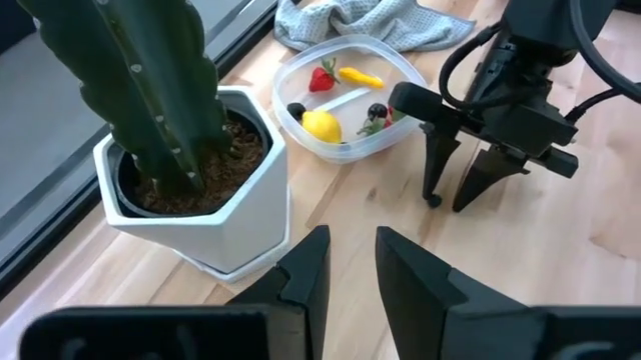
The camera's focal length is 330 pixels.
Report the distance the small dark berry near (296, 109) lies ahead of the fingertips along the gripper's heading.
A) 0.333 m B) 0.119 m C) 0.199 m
A
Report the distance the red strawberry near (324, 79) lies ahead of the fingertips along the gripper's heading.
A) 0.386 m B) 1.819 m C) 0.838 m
A
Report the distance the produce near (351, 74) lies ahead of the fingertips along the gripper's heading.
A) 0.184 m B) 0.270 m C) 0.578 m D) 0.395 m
D
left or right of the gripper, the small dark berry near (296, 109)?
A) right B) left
B
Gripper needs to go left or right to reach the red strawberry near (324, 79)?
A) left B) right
A
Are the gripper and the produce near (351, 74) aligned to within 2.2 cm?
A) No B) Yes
A
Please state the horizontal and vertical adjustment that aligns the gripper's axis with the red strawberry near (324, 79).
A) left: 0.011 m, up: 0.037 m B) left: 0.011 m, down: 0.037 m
A
